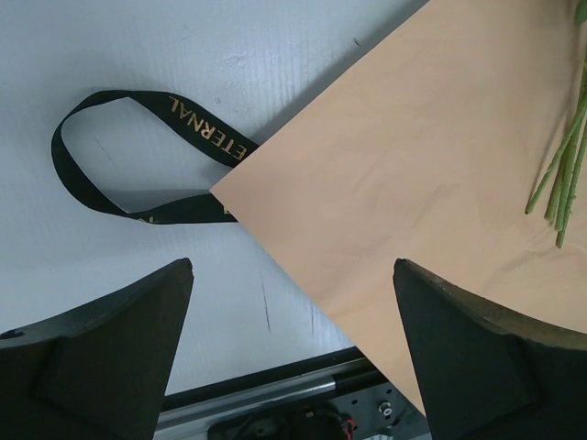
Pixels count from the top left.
lens-to-point (111, 410) distance: 84mm
closer: point (533, 280) or point (129, 343): Point (129, 343)
point (492, 104) distance from viewpoint: 287mm
depth to point (541, 26): 271mm
